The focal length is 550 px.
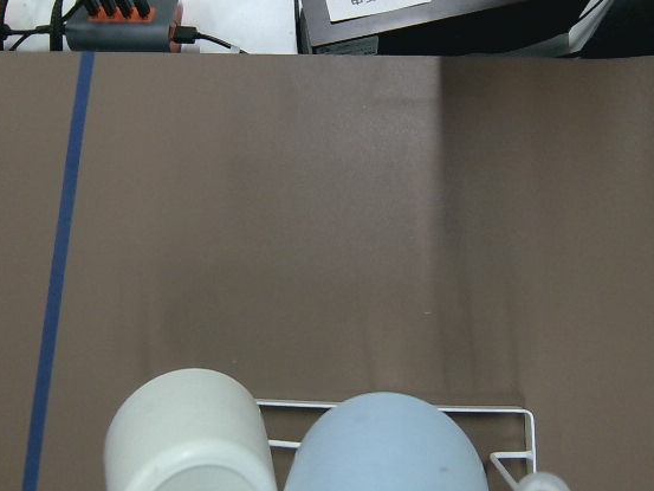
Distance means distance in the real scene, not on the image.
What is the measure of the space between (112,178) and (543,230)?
292mm

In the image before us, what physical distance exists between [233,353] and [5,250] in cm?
17.4

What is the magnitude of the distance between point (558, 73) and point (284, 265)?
22.7 cm

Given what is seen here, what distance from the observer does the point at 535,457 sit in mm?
326

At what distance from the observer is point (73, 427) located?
355mm

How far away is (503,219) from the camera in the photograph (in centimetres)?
35.8

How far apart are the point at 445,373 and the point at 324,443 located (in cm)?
20.1

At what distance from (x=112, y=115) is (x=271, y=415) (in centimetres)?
23.4

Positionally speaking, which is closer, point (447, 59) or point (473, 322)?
point (473, 322)

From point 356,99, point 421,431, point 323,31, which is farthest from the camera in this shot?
point 323,31

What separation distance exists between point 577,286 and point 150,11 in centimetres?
41.3

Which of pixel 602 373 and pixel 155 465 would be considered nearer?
pixel 155 465

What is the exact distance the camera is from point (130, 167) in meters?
0.380

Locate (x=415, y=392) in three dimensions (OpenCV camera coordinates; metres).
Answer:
(0.056, 0.092, 0.344)

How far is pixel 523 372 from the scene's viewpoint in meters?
0.342

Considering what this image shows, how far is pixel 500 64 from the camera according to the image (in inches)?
14.73

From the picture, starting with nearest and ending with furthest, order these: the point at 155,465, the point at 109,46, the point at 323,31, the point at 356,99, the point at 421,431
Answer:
1. the point at 421,431
2. the point at 155,465
3. the point at 356,99
4. the point at 323,31
5. the point at 109,46

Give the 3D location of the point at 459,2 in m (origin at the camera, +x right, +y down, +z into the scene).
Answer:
(0.102, -0.187, 0.421)

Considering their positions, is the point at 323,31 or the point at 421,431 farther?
the point at 323,31

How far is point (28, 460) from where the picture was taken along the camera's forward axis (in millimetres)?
353

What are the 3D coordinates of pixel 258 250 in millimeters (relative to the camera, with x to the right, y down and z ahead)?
(-46, 3, 365)

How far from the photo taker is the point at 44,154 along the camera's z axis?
1.266 ft

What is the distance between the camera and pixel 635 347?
340 mm
